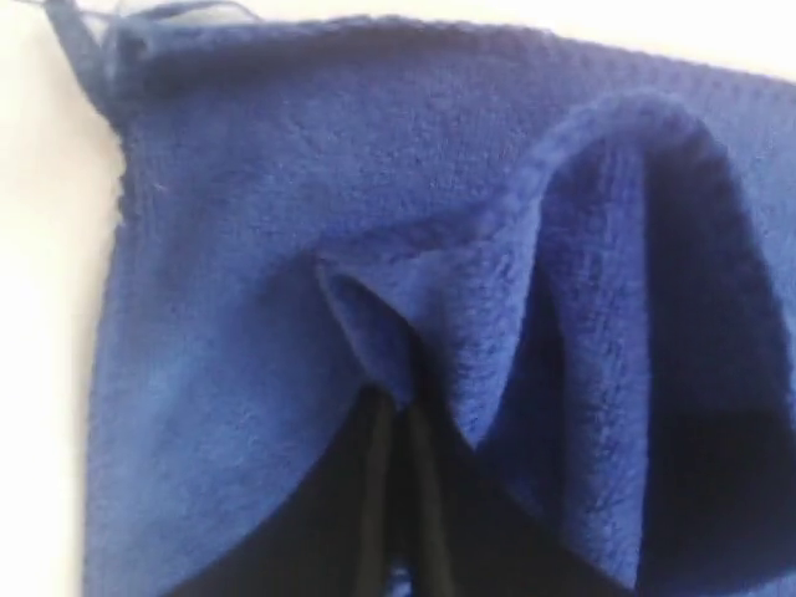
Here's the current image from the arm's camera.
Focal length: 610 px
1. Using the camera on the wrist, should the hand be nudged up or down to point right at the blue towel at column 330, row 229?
Aiming the end effector at the blue towel at column 330, row 229 requires, in the camera image, a move up.
